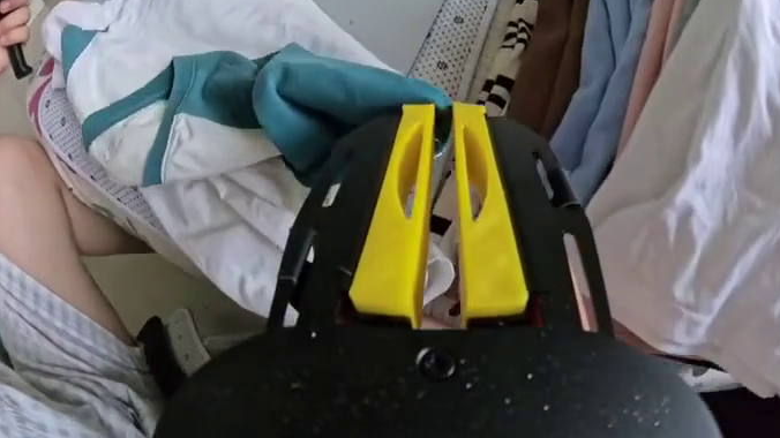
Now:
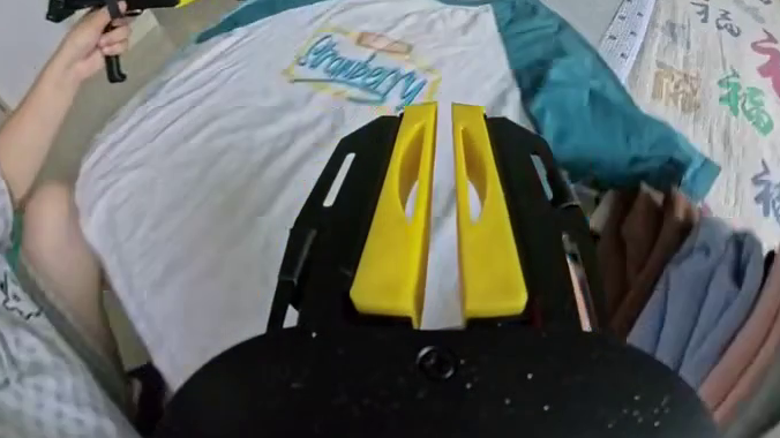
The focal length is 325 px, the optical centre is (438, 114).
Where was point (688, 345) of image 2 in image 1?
[628, 2]
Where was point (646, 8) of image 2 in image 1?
out of view
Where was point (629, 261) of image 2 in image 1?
out of view
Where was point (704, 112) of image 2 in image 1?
out of view
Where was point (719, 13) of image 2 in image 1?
out of view
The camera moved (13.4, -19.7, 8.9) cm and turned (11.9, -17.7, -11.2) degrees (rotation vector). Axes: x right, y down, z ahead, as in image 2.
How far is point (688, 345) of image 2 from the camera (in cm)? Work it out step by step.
In image 1: (628, 2)
Lens distortion: too large to triangulate
Estimated depth ≈ 17.2 cm
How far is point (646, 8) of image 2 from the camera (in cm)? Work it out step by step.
In image 1: out of view, so can't triangulate
Estimated depth ≈ 60.3 cm
